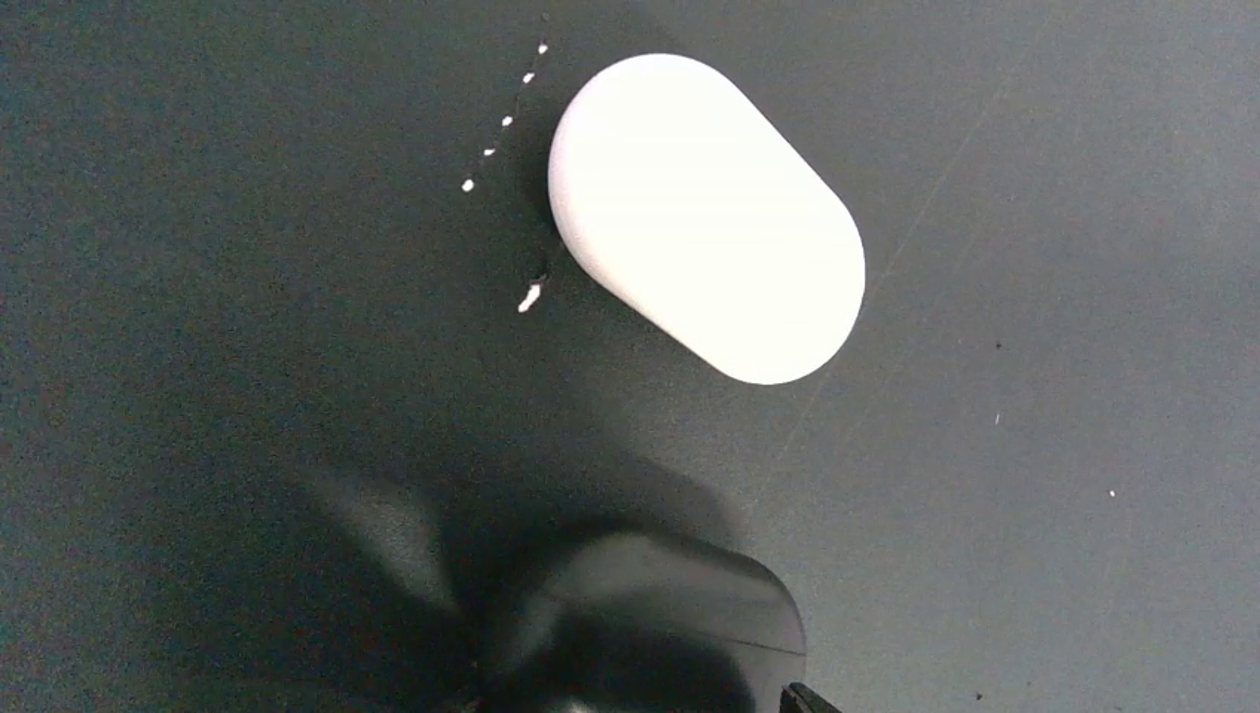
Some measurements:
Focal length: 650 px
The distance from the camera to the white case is 0.103 m.
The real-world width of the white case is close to 0.039 m.
